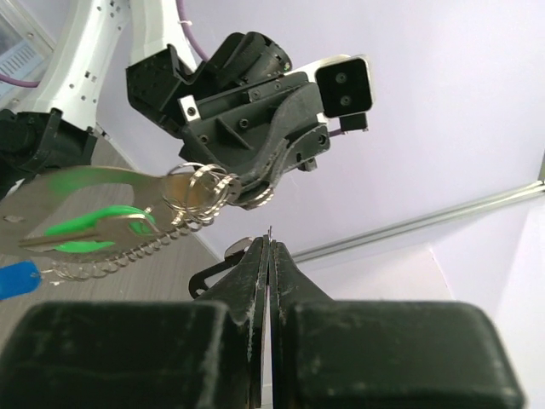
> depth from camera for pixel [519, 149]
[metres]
0.832 metres
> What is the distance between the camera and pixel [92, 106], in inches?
16.5 inches
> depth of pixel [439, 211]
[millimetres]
977 millimetres
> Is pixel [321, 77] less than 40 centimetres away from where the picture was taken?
yes
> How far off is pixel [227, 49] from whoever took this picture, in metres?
0.318 metres
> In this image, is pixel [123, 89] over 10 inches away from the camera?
yes
